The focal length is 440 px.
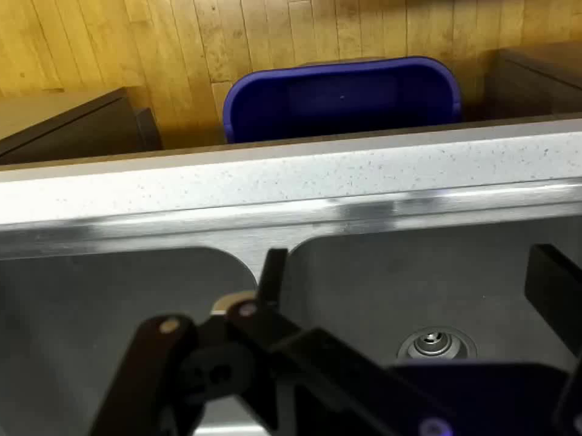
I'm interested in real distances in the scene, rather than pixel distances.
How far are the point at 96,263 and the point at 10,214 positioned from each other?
0.553ft

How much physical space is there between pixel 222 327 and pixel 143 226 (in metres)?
0.32

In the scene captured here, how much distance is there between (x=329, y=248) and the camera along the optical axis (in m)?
0.56

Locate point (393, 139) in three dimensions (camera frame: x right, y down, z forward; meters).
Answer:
(0.090, -0.068, 0.379)

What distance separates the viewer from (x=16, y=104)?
3.609 feet

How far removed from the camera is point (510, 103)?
974 millimetres

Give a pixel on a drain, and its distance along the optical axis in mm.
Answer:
(434, 343), 614 mm

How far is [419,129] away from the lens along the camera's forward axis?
0.40 metres

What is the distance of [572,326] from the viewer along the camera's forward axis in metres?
0.13

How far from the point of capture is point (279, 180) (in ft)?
1.27

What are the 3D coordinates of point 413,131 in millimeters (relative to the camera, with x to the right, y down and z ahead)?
(113, -81, 401)

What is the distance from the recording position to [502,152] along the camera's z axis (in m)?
0.35

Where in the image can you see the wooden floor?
(114,42)

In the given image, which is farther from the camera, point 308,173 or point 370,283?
point 370,283

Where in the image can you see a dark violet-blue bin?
(332, 68)

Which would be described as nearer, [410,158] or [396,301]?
[410,158]

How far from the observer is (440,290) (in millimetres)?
573

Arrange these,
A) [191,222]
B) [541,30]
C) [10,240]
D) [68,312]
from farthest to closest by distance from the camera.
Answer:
[541,30] > [68,312] > [10,240] > [191,222]

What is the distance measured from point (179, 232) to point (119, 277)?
8.87 inches

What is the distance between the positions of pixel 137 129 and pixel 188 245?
34.87 inches
